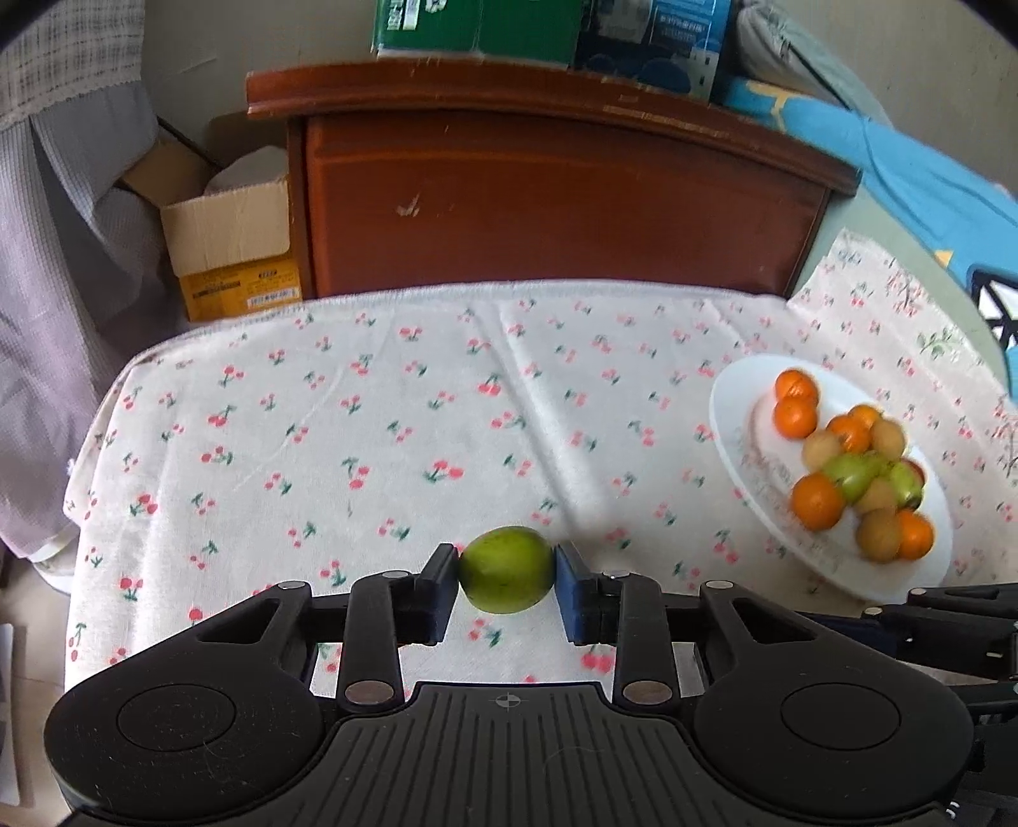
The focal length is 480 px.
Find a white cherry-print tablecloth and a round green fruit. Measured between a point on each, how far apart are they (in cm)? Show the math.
White cherry-print tablecloth: pixel (412, 432), depth ≈ 23.5 cm
Round green fruit: pixel (506, 569), depth ≈ 13.7 cm
Gap across the image ≈ 6.3 cm
Depth gap = 23.5 - 13.7 = 9.8 cm
Total distance = sqrt(gap across the image^2 + depth gap^2) = sqrt(6.3^2 + 9.8^2) = 11.7 cm
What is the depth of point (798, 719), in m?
0.048
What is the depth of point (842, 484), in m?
0.211
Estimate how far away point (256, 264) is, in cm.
37.9
